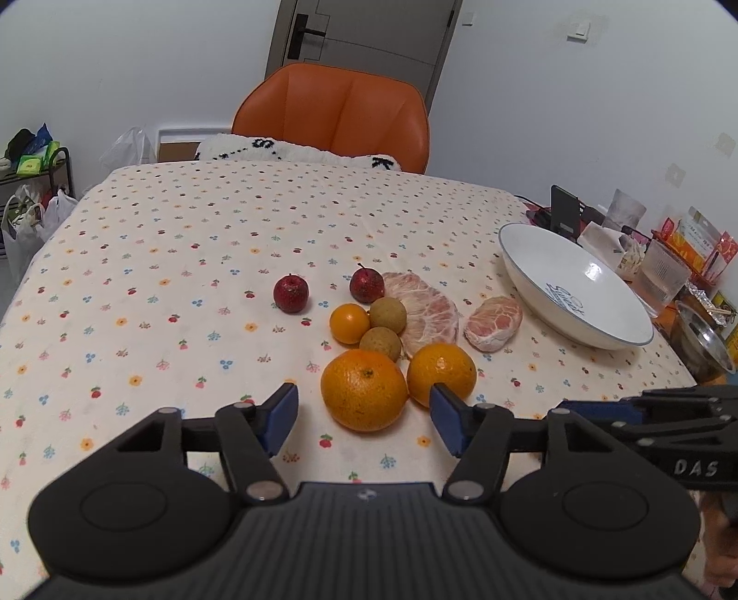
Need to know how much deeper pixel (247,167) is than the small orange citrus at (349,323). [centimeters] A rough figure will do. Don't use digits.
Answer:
twenty-two centimetres
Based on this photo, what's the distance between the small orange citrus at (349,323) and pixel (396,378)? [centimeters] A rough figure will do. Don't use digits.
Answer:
five centimetres
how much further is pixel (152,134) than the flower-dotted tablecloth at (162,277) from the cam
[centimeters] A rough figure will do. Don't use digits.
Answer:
one hundred centimetres
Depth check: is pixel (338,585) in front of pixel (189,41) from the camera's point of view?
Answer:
yep
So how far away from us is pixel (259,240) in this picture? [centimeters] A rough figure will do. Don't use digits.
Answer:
twenty-eight centimetres
